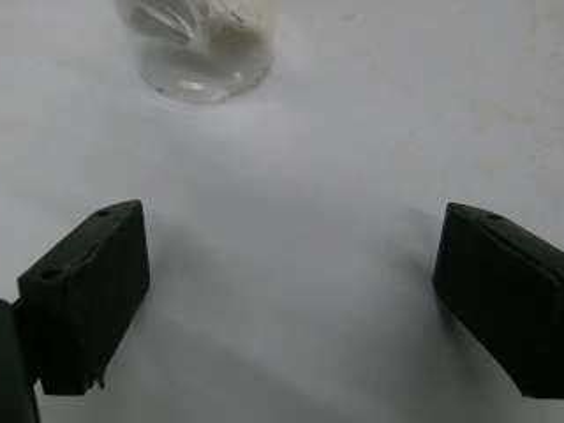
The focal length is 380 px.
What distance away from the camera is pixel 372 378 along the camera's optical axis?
94 millimetres

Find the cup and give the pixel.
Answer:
(196, 44)

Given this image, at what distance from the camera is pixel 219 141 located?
4.85 inches

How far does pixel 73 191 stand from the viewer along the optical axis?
112mm

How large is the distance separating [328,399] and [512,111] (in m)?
0.114

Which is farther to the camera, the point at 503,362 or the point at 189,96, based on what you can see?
the point at 189,96

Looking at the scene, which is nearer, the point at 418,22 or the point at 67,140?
the point at 67,140

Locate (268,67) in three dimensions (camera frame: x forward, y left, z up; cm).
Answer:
(14.0, 0.5, 5.3)

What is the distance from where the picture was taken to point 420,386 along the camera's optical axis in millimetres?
94

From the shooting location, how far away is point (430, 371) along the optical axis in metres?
0.095

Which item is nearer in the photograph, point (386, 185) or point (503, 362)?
point (503, 362)

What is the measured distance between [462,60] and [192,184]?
11.1cm

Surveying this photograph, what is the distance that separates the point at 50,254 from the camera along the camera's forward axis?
0.062m

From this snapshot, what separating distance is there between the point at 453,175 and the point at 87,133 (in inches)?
4.65

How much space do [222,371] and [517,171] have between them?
107 millimetres

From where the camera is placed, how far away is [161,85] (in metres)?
0.132

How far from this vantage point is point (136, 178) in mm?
115

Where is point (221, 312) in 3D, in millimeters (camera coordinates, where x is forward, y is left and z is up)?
(98, 16, -26)
